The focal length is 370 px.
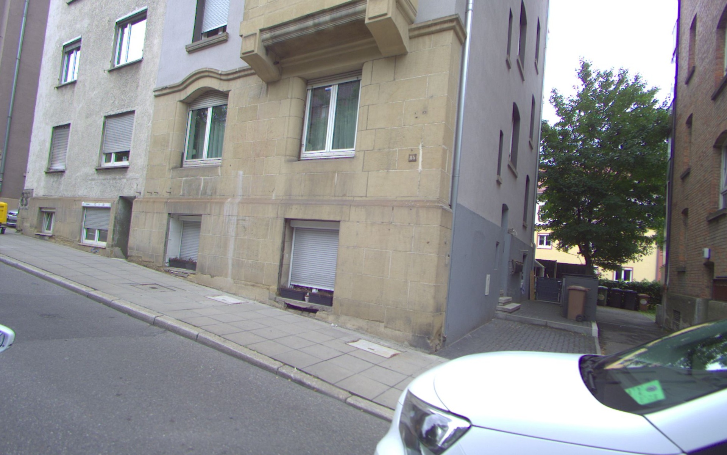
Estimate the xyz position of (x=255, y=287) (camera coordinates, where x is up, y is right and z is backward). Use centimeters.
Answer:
(-103, -237, -810)

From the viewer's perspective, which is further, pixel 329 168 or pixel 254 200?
pixel 254 200

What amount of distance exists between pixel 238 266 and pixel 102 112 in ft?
27.8

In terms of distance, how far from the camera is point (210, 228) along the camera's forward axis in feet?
29.6

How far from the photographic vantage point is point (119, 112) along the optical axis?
1185 centimetres

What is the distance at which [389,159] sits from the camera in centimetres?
678

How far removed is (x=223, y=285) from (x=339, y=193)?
3584mm

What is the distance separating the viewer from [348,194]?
23.6 ft

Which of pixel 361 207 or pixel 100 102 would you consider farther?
pixel 100 102

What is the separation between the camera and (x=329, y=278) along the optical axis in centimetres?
753

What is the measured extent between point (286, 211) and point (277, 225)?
35 centimetres

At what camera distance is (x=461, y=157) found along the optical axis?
6723mm

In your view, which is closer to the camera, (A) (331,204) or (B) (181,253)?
(A) (331,204)

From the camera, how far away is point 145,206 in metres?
10.5

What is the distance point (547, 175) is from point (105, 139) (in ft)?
56.8

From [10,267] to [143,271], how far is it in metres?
2.67

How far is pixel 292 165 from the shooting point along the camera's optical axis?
793 centimetres

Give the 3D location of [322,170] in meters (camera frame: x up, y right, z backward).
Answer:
(1.29, -0.87, -7.53)

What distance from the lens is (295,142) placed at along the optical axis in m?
8.09

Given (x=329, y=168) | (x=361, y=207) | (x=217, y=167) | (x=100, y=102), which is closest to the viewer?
(x=361, y=207)

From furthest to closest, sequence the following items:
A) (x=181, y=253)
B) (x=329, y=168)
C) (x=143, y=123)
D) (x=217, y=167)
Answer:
(x=143, y=123) → (x=181, y=253) → (x=217, y=167) → (x=329, y=168)

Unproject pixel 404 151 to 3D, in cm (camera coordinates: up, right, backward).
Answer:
(147, 70, -664)

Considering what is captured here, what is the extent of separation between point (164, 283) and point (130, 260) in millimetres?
3013
